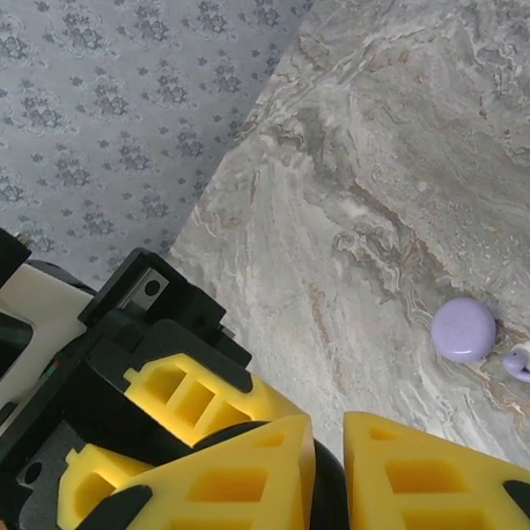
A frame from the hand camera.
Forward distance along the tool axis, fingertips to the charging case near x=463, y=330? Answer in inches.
8.4 inches

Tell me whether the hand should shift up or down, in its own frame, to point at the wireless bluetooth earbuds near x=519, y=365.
Down

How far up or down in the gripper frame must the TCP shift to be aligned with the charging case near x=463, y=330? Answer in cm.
Down by 11.7 centimetres

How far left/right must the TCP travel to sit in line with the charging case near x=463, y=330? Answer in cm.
Right by 10.6 centimetres

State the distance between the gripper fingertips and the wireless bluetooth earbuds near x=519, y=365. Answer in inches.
10.2 inches

